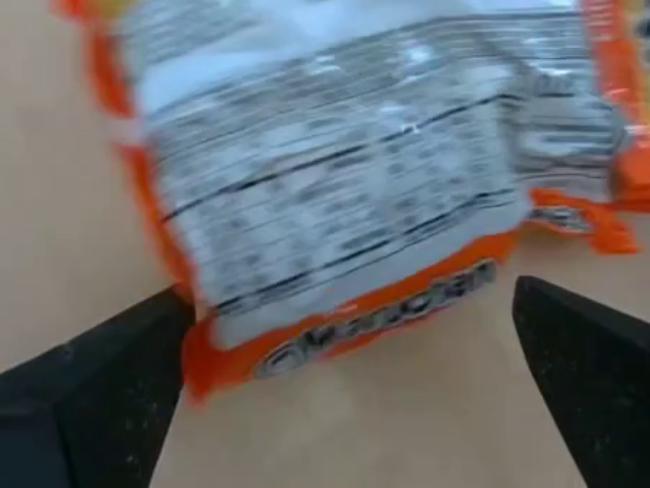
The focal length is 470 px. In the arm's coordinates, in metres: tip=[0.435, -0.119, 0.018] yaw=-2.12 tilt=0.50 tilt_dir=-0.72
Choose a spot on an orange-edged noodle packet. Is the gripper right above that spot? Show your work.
Orange-edged noodle packet: pixel (340, 184)
Where the gripper would land: (355, 308)
Error right in the image ≈ -0.006 m
Error up in the image ≈ 0.025 m
Image right, in the arm's axes = (cos(yaw), sin(yaw)) = (cos(-2.12), sin(-2.12)) = (-0.522, -0.853)
Image up, in the arm's axes = (-sin(yaw), cos(yaw)) = (0.853, -0.522)
Move = error right × image right + error up × image up = -0.006 × (-0.522, -0.853) + 0.025 × (0.853, -0.522) = (0.024, -0.008) m
Goal = tip + move = (0.435, -0.119) + (0.024, -0.008) = (0.459, -0.127) m
Distance to move = √(0.024² + (-0.008)²) = 0.025 m
Lined up (within 0.02 m)? 0.025 ≥ 0.02, so no
